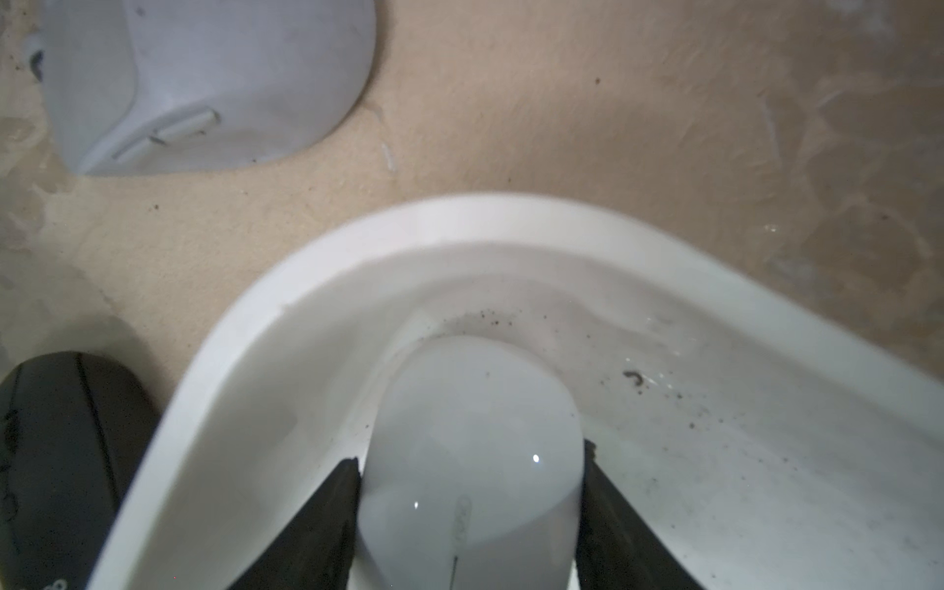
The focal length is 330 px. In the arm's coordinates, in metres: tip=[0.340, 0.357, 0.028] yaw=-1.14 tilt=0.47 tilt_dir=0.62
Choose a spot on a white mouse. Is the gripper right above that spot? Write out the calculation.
White mouse: pixel (473, 470)
Going straight down, the gripper lands at: (468, 481)
Offset right in the picture ≈ 0.003 m
Offset up in the picture ≈ 0.013 m
Picture right, in the arm's axes = (cos(yaw), sin(yaw)) = (cos(-1.14), sin(-1.14)) = (0.418, -0.909)
Picture up, in the arm's axes = (-sin(yaw), cos(yaw)) = (0.909, 0.418)
Move = offset right * picture right + offset up * picture up = 0.003 * (0.418, -0.909) + 0.013 * (0.909, 0.418) = (0.013, 0.003) m
Goal = tip + move = (0.340, 0.357) + (0.013, 0.003) = (0.353, 0.360) m
Distance to move = sqrt(0.013^2 + 0.003^2) = 0.013 m
Lined up (within 0.02 m)? 0.013 < 0.02, so yes
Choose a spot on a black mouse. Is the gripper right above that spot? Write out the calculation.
Black mouse: pixel (76, 410)
Going straight down, the gripper lands at: (468, 481)
Offset right in the picture ≈ -0.126 m
Offset up in the picture ≈ 0.014 m
Picture right, in the arm's axes = (cos(yaw), sin(yaw)) = (cos(-1.14), sin(-1.14)) = (0.418, -0.909)
Picture up, in the arm's axes = (-sin(yaw), cos(yaw)) = (0.909, 0.418)
Move = offset right * picture right + offset up * picture up = -0.126 * (0.418, -0.909) + 0.014 * (0.909, 0.418) = (-0.040, 0.120) m
Goal = tip + move = (0.340, 0.357) + (-0.040, 0.120) = (0.300, 0.477) m
Distance to move = sqrt((-0.040)^2 + 0.120^2) = 0.126 m
Lined up (within 0.02 m)? 0.126 >= 0.02, so no
